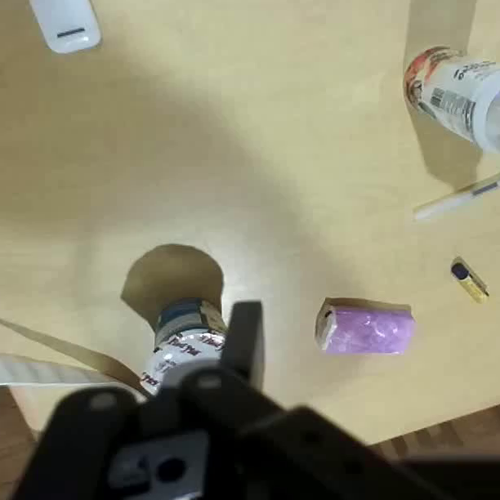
- I'm curious how long the purple pack at (369, 331) is. (Unit: inches) Tell me briefly.
- Probably 4.8 inches.
- What's the actual width across the purple pack at (369, 331) in inches? Tell me briefly.
- It's about 2.6 inches across.
- How far do you reckon the yellow marker at (470, 281) is from the pen at (470, 193) in inches? Tell me briefly.
- About 4.6 inches, straight-line.
